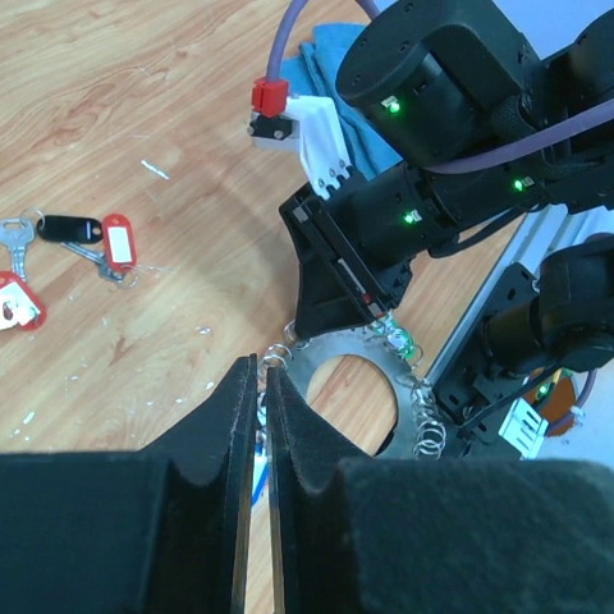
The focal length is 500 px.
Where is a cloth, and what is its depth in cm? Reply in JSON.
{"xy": [311, 70], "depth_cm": 50.4}
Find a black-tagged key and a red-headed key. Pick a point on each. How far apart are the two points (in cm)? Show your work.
Black-tagged key: at (55, 229), depth ≈ 36.8 cm
Red-headed key: at (118, 236), depth ≈ 38.6 cm
Offset in the image plane ≈ 4.2 cm
Depth offset = 38.6 − 36.8 = 1.8 cm
Total distance = √(offset in the image plane² + depth offset²) = √(4.2² + 1.8²) = 4.6 cm
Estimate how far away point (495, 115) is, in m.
0.23
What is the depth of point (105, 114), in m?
0.42
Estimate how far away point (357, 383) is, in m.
0.42
